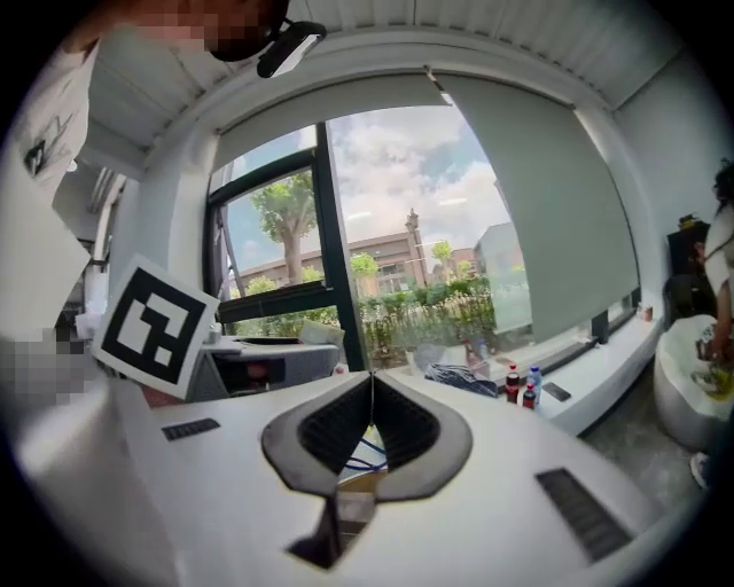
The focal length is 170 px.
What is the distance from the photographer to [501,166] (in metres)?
0.676

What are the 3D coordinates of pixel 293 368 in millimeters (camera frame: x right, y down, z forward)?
(-67, 68, 132)

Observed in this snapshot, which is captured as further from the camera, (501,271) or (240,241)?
(240,241)

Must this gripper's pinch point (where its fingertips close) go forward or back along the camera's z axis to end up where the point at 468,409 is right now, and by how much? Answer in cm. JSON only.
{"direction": "back", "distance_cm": 4.9}

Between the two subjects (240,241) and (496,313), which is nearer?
(496,313)

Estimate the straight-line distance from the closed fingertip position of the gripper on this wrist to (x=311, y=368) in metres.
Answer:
0.064

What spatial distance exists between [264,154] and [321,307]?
3.724 feet

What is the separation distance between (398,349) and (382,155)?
98.3cm

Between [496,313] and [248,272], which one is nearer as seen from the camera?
[496,313]

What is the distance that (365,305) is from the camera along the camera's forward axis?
79.3 cm

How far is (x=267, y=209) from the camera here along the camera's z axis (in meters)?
0.925

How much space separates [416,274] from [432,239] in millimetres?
180

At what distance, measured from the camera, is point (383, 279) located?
0.782 meters

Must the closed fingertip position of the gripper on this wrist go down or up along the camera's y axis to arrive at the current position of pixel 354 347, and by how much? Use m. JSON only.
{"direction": "down", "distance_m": 0.215}

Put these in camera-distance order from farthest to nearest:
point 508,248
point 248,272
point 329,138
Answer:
point 248,272 > point 329,138 > point 508,248

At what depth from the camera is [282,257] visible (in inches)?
35.66

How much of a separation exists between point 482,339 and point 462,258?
40.1cm

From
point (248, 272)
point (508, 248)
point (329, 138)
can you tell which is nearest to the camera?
point (508, 248)

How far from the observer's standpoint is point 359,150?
0.787 metres

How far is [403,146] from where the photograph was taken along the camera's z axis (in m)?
0.757

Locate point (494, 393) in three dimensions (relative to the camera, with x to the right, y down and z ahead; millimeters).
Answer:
(492, 423, 544)

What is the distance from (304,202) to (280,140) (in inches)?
22.02

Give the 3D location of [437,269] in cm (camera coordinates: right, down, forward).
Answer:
(29.6, -8.4, 75.1)

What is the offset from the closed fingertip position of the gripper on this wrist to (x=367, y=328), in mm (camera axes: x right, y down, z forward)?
(-13, 134, 688)

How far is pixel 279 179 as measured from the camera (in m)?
0.913

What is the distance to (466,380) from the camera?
59.7 centimetres

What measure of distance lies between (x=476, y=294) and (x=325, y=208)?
0.833 m
